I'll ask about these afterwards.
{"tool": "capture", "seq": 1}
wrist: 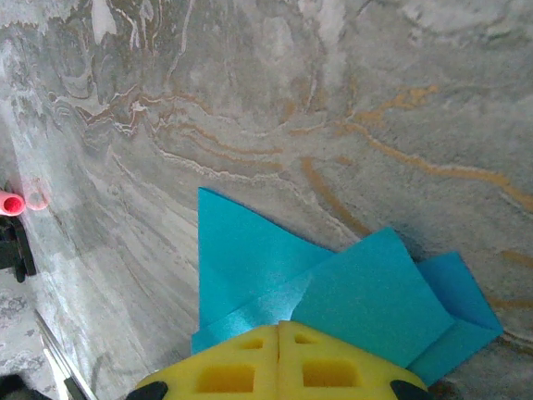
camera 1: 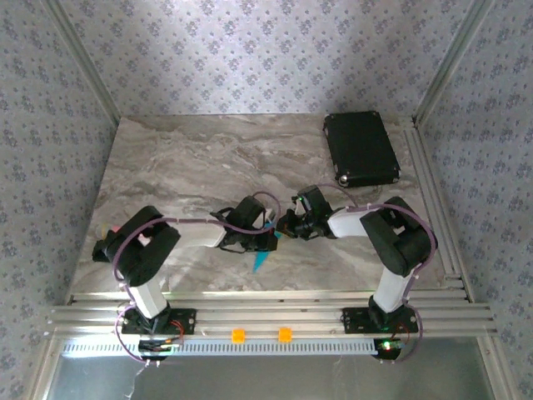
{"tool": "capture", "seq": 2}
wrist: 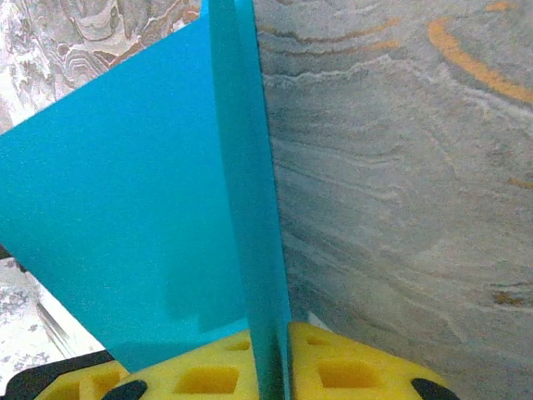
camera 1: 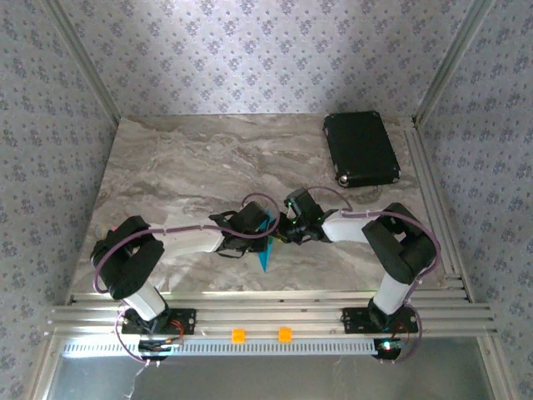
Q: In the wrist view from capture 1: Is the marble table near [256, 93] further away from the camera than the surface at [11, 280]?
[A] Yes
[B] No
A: [B]
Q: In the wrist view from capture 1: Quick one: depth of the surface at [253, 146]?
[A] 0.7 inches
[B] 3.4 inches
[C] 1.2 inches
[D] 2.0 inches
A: [B]
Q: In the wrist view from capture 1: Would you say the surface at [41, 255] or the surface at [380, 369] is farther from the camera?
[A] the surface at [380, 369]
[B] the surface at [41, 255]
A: [B]
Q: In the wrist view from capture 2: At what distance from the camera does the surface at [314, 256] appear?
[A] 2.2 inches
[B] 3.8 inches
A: [B]
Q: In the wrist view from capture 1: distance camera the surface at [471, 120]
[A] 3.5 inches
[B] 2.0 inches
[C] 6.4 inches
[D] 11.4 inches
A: [B]
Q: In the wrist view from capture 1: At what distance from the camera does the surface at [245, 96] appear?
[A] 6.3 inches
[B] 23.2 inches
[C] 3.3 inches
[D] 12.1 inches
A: [C]
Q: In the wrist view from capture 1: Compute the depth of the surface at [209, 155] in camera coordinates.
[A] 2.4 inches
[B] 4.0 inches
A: [B]
